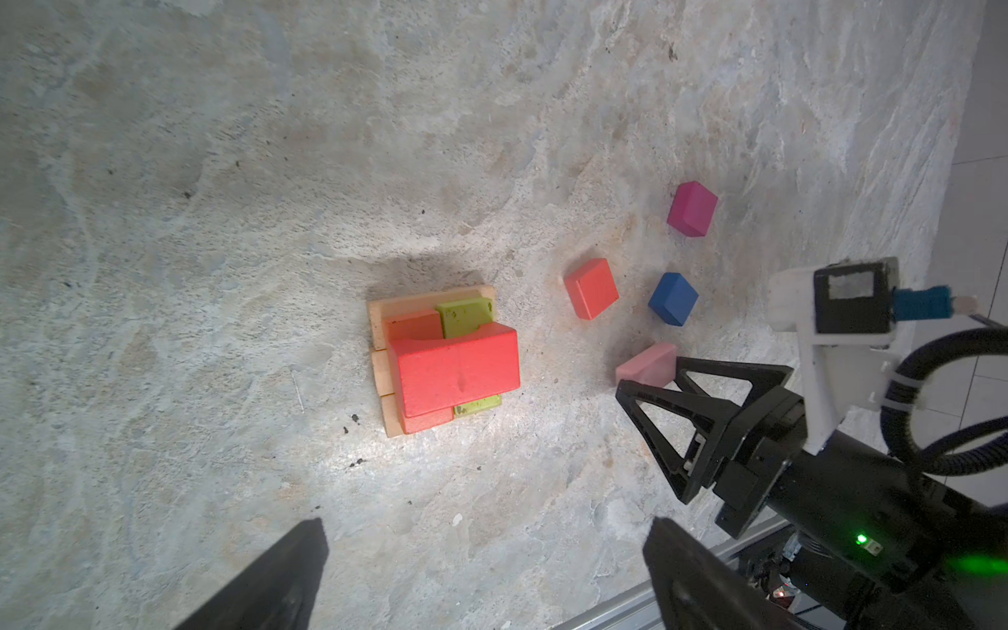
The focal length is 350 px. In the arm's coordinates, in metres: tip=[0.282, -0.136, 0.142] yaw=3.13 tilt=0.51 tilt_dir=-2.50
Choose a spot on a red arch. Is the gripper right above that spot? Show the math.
Red arch: pixel (455, 370)
Going straight down, the gripper lands at: (399, 396)
Offset right in the picture ≈ 0.019 m
Offset up in the picture ≈ 0.022 m
Picture right, in the arm's axes = (cos(yaw), sin(yaw)) = (cos(3.13), sin(3.13)) = (-1.000, 0.012)
Picture up, in the arm's axes = (-sin(yaw), cos(yaw)) = (-0.012, -1.000)
Move = offset right × picture right + offset up × picture up = 0.019 × (-1.000, 0.012) + 0.022 × (-0.012, -1.000) = (-0.019, -0.022) m
Target = tip + move = (0.282, -0.136) + (-0.019, -0.022) = (0.263, -0.158) m
Distance to move = √((-0.019)² + (-0.022)²) = 0.029 m
Lined up (within 0.02 m)? 0.029 ≥ 0.02, so no
